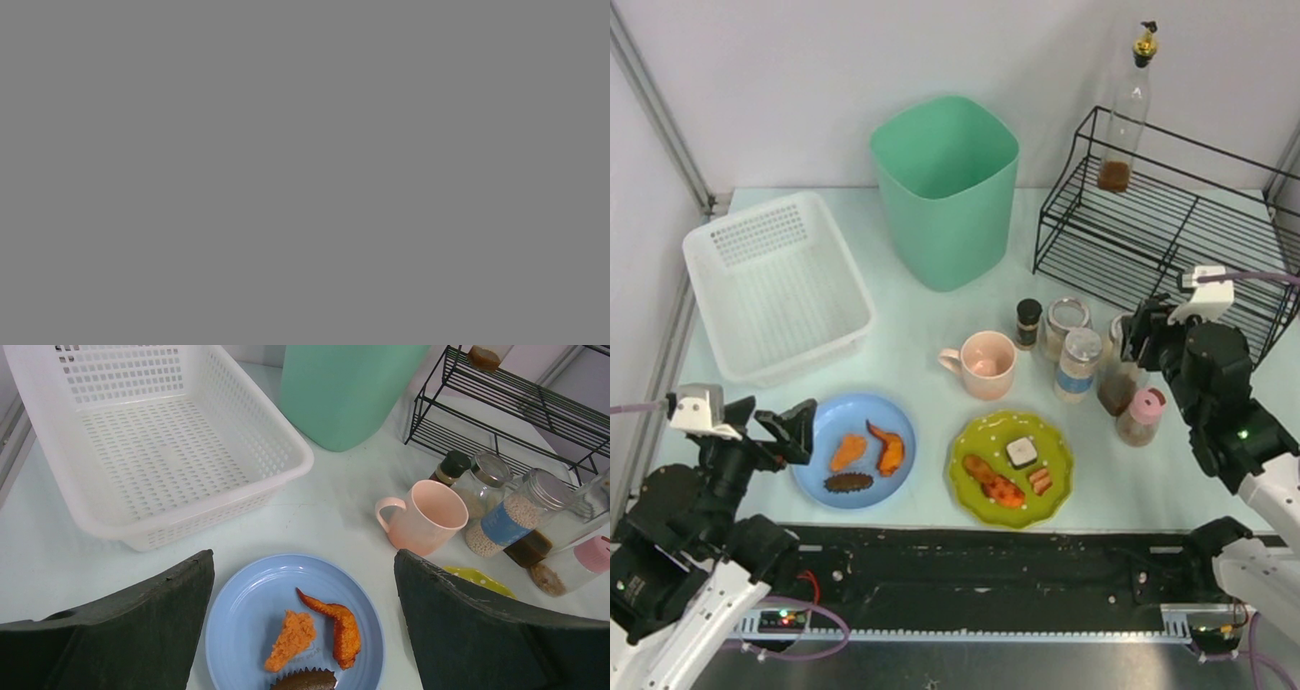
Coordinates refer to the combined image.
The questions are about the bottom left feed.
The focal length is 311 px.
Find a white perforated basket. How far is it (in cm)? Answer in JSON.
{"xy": [273, 439], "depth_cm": 42.8}
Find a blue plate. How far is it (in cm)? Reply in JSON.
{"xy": [238, 618], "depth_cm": 34.6}
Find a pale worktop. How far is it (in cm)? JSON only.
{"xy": [323, 507], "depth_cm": 48.7}
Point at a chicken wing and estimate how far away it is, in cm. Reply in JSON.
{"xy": [341, 629], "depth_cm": 35.4}
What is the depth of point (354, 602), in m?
0.389
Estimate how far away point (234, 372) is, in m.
0.460
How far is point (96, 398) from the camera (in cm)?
47.0
